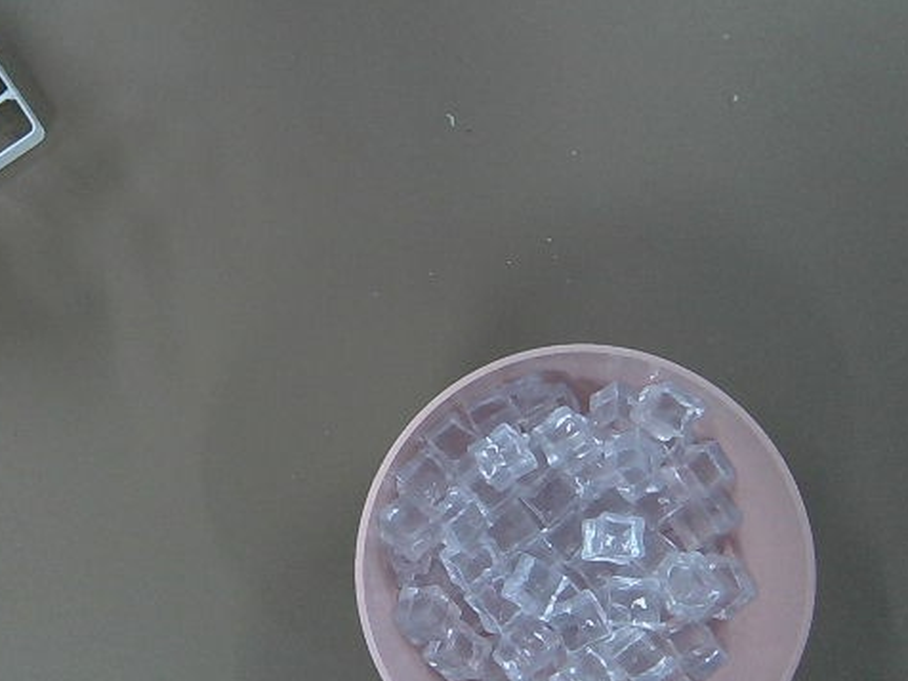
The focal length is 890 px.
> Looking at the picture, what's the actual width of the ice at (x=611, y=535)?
2.8 centimeters
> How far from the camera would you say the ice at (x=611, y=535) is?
41.8 centimeters
